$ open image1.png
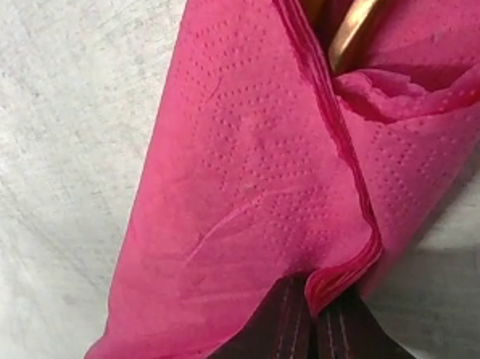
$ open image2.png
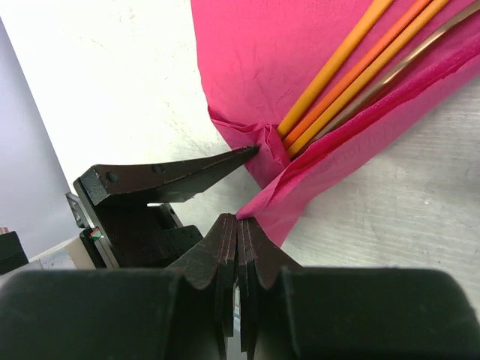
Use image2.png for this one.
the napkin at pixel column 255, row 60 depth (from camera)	20.2cm
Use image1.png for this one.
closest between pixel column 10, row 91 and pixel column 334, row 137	pixel column 334, row 137
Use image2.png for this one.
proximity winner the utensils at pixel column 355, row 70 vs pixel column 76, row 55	the utensils at pixel column 355, row 70
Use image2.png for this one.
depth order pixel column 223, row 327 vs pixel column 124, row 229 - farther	pixel column 124, row 229
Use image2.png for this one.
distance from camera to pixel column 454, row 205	15.6cm
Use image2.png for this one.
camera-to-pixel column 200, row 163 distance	20.3cm
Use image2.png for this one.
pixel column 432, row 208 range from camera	16.4cm
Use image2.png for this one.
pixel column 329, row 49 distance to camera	16.6cm
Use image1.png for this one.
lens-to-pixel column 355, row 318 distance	11.0cm
